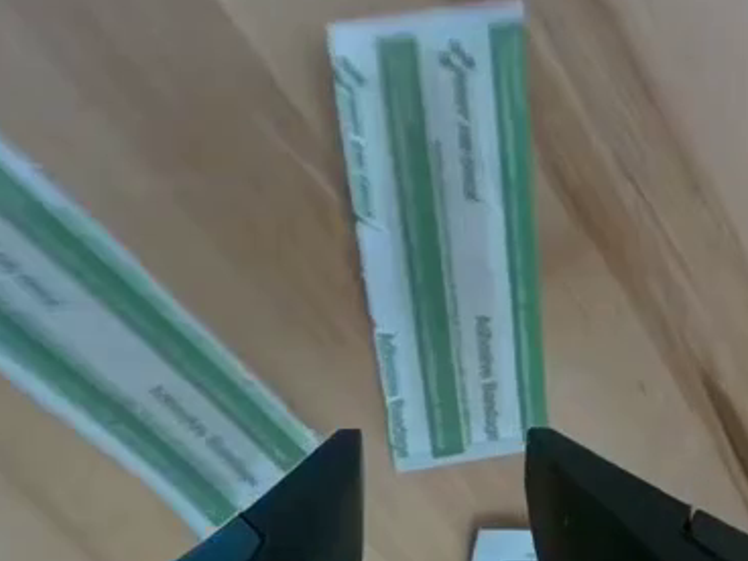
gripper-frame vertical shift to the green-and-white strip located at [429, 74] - up 0.06 meters
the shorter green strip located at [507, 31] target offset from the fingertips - right 0.01 meters, then up 0.07 meters, then forward 0.03 meters
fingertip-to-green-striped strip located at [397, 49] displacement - left 0.01 meters, then up 0.06 meters, then forward 0.03 meters
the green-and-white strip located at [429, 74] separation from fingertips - 0.07 meters
